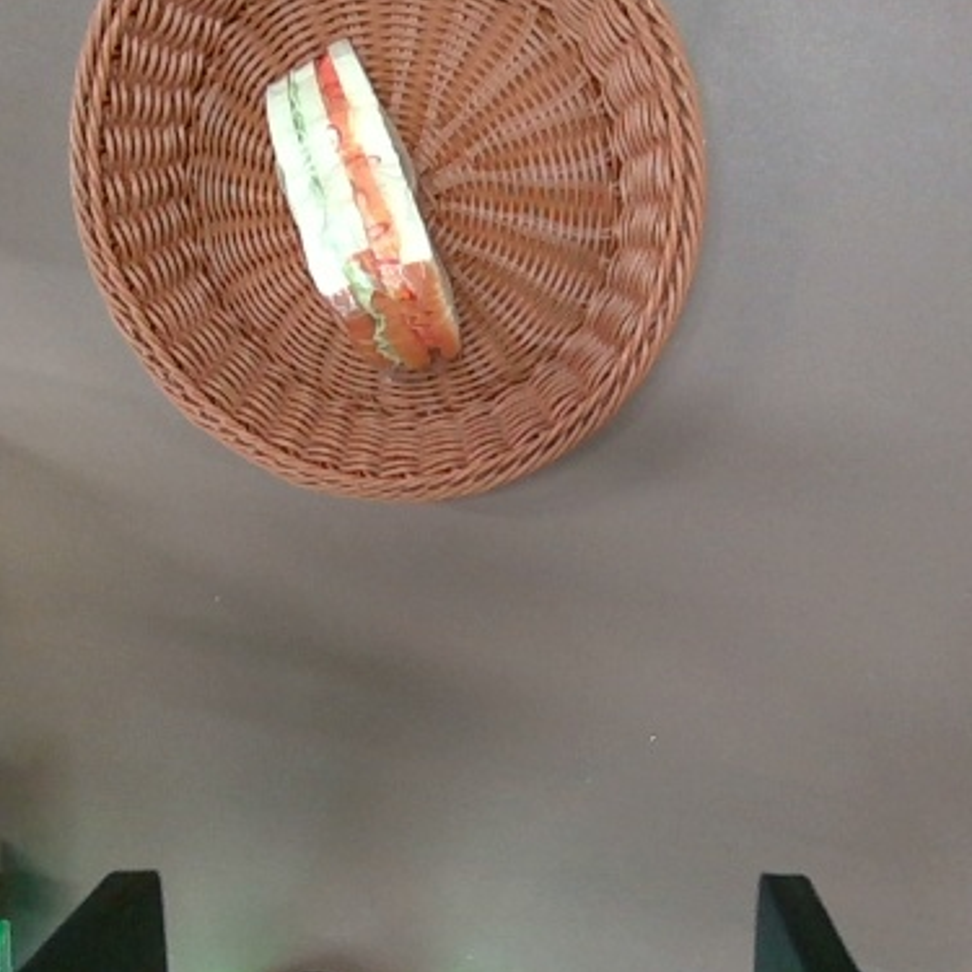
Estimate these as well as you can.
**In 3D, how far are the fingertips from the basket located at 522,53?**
42.6 centimeters.

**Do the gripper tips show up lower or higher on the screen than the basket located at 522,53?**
Lower.

